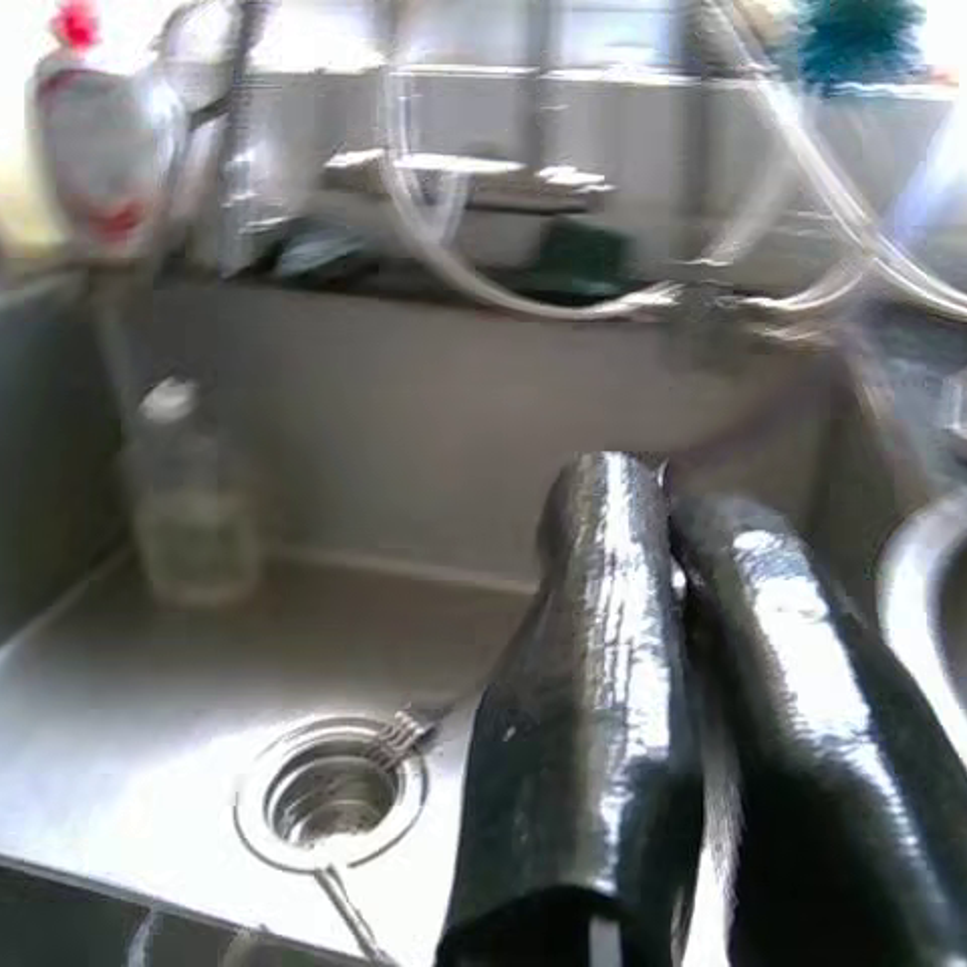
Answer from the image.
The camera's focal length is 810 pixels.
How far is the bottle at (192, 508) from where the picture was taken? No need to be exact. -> 57 cm
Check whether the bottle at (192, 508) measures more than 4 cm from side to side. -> yes
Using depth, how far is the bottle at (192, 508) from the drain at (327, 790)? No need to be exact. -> 22 cm
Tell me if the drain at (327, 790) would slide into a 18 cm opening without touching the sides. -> yes
